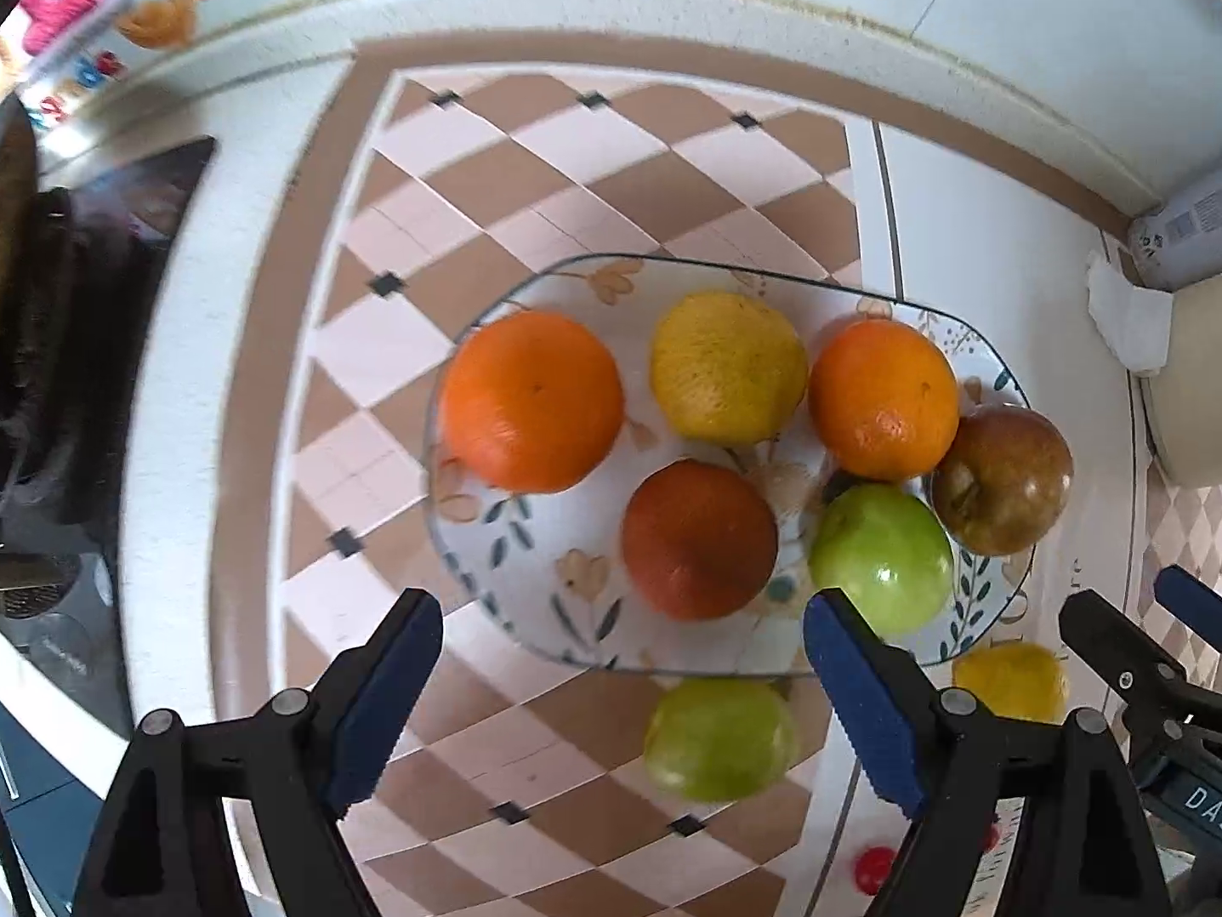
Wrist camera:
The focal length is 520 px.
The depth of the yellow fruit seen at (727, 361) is 161mm.
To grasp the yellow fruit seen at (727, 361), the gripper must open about 54mm.
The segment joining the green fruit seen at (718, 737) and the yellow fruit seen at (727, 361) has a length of 129mm.
